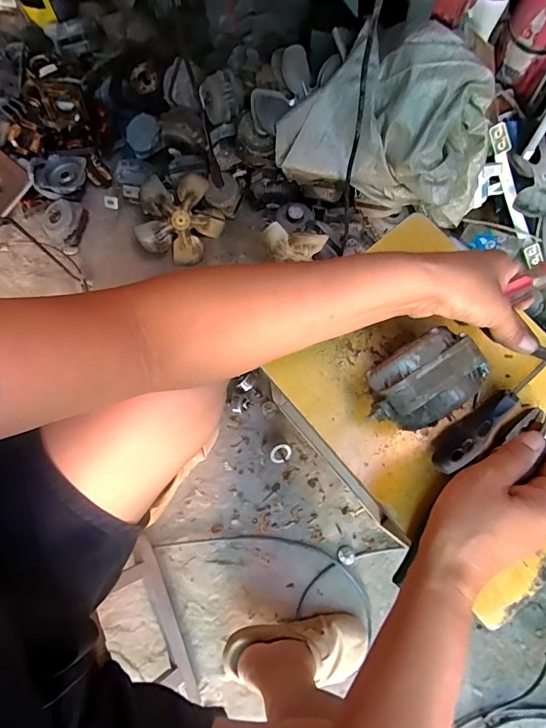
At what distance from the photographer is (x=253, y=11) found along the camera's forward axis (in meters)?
0.932

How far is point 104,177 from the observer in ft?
3.036

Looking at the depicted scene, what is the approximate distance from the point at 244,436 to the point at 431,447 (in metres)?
0.479

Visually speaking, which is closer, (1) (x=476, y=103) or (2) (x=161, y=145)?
(1) (x=476, y=103)

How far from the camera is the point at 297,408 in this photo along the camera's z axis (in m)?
0.409

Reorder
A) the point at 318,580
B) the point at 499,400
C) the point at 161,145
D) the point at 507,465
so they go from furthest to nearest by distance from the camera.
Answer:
the point at 161,145 > the point at 318,580 > the point at 499,400 > the point at 507,465

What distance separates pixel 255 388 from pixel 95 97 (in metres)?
0.726

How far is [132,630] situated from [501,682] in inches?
25.35

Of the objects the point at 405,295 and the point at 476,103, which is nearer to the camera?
the point at 405,295

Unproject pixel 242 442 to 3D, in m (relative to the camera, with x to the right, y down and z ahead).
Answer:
(-0.058, 0.153, 0.820)

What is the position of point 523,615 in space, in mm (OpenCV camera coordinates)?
(452, 453, 760)

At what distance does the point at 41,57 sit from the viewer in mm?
962

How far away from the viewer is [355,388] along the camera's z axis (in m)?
0.409

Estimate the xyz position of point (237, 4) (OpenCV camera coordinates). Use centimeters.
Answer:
(-7.7, -77.8, 91.2)

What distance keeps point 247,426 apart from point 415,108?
61.2cm

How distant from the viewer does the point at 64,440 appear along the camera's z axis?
1.112 feet

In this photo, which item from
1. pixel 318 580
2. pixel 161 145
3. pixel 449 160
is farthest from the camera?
pixel 161 145

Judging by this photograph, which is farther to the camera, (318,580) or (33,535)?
(318,580)

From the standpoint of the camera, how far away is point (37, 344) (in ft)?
0.704

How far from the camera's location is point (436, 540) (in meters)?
0.271

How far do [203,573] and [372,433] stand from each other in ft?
1.711

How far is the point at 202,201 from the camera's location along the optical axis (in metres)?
0.874

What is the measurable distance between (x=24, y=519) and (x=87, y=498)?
4.8cm
